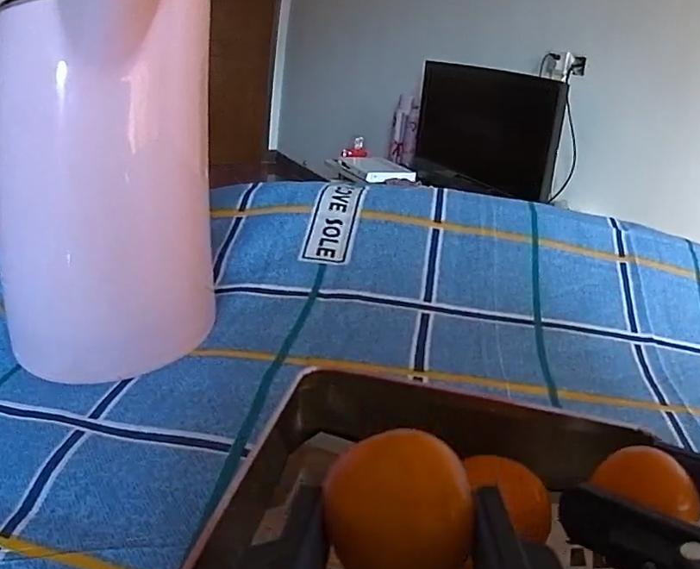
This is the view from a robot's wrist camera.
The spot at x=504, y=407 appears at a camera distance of nineteen centimetres.
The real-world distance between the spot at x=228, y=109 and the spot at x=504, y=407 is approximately four hundred forty centimetres.
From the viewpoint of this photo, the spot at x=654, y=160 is one hundred thirty-six centimetres away.
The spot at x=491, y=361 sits thirty-one centimetres from the camera.
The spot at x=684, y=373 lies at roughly thirty-one centimetres from the camera.
